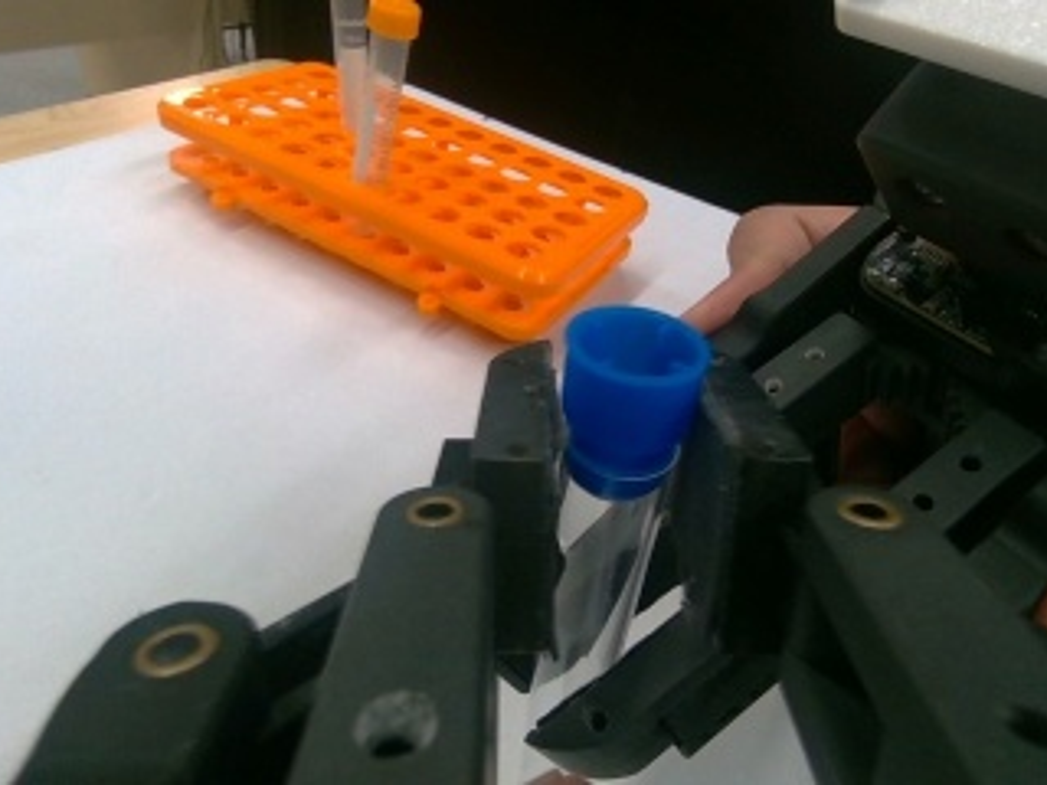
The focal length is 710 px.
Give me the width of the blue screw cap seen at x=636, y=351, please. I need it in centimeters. Approx. 1.7 centimeters.
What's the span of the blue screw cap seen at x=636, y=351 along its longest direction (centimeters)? Approx. 2.6 centimeters.
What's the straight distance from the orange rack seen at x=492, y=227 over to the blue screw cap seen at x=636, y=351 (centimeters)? Approx. 24.2 centimeters.
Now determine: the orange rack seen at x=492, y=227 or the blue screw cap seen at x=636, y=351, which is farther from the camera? The orange rack.
